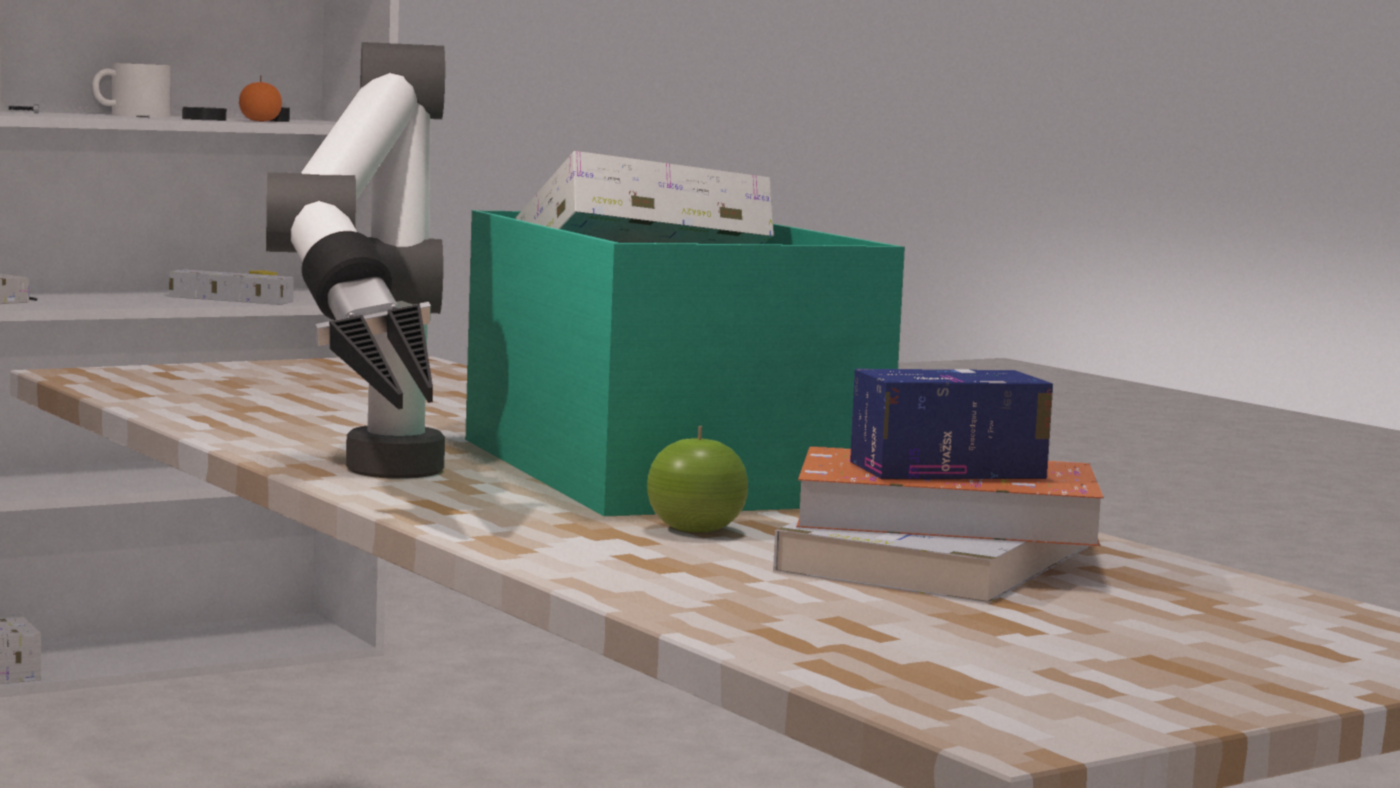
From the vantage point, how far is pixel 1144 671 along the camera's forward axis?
4.501ft

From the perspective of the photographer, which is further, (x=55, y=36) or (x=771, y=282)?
(x=55, y=36)

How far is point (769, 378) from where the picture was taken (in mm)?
1824

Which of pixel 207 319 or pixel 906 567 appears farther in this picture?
pixel 207 319

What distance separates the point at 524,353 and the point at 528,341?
15 millimetres

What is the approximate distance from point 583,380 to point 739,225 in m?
0.268

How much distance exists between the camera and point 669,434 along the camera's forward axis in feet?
5.893

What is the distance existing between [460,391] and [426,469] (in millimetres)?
536

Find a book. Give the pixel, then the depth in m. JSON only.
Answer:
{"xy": [951, 503], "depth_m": 1.603}

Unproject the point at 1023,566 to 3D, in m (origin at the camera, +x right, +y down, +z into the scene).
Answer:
(0.234, 0.125, 1.606)

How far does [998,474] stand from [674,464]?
0.249 meters

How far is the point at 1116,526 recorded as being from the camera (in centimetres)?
507.4

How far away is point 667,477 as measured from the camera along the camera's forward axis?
5.598ft

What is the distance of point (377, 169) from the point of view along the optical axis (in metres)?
1.918

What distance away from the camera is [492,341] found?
2046 millimetres

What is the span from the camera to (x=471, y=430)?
2111mm

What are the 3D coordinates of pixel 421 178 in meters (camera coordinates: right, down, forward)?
(-0.241, -0.186, 1.919)
